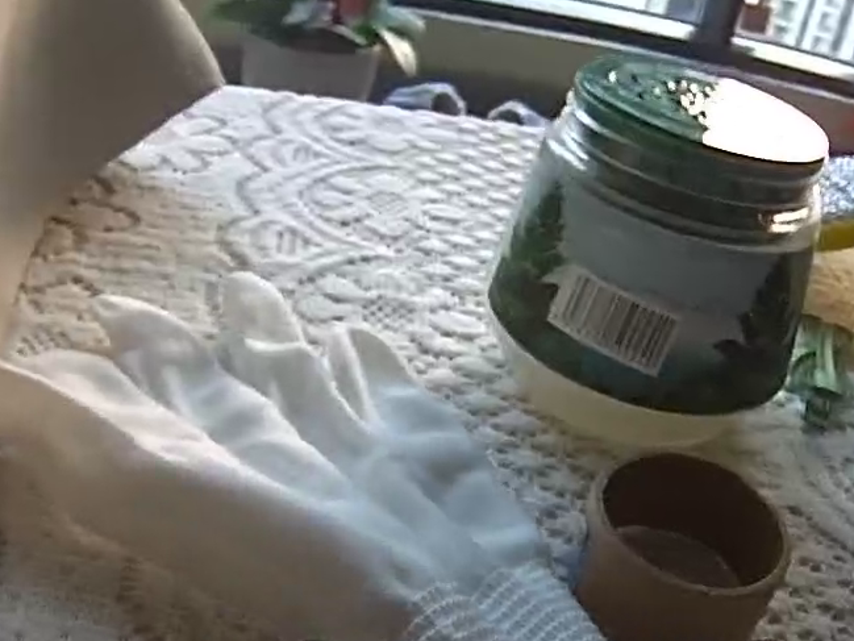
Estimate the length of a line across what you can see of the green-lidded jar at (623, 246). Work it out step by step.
True span: about 7.4 cm
Opposite edges: (514, 217), (806, 295)
Span in pixels = sqrt((806 - 514)^2 + (295 - 217)^2) = 302 px
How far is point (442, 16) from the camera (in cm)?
200.7
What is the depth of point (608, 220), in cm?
22.1
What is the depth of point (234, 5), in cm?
175.0
